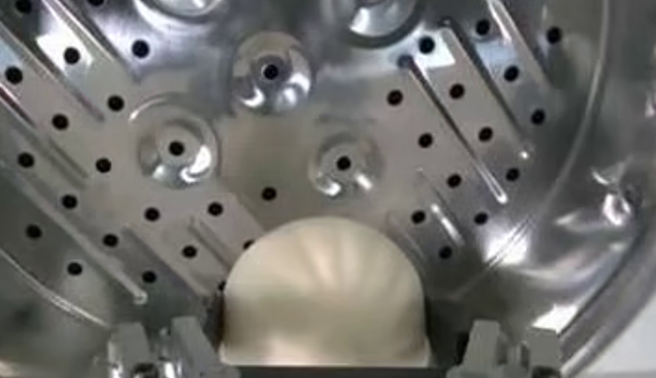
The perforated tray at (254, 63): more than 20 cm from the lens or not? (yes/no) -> Yes.
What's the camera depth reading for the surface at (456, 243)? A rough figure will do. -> 29 cm.
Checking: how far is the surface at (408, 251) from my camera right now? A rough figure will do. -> 29 cm.
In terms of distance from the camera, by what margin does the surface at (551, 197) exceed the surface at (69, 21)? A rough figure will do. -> 6 cm.
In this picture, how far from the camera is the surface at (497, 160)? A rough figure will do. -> 28 cm.
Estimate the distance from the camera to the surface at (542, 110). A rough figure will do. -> 27 cm.
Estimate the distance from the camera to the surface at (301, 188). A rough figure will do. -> 27 cm.
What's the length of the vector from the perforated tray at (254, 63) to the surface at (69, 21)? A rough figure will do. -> 7 cm.
